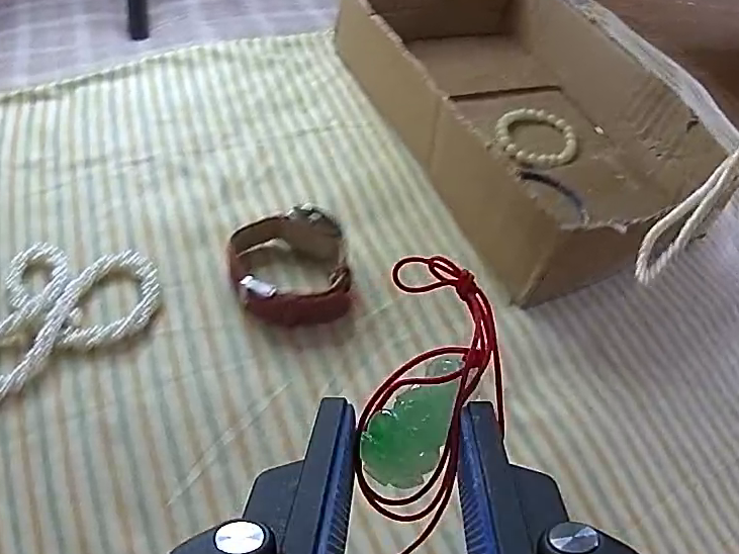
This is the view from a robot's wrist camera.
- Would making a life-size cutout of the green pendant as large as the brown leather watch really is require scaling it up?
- yes
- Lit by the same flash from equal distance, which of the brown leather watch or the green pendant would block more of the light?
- the brown leather watch
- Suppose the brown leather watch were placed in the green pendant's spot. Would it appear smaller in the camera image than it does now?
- no
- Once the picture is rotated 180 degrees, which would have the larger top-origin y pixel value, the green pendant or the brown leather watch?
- the brown leather watch
